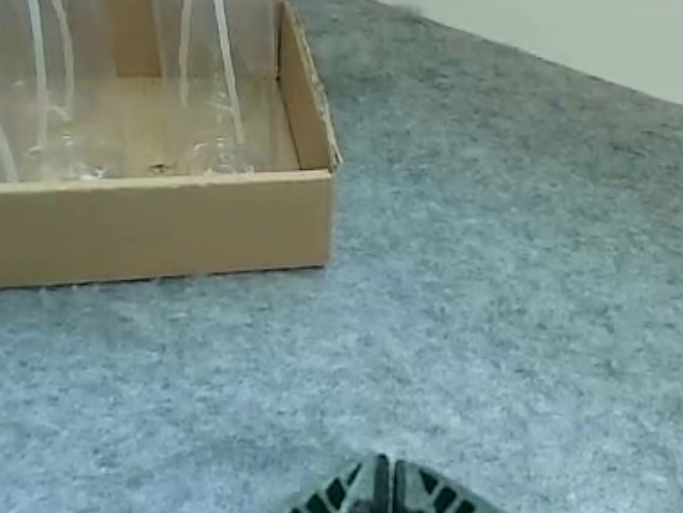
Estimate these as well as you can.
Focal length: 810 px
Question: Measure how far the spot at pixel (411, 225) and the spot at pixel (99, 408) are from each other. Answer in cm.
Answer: 14

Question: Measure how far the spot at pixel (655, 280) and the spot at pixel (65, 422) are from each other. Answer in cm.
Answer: 22

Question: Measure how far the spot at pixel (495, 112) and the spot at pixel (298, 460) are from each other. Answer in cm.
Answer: 23

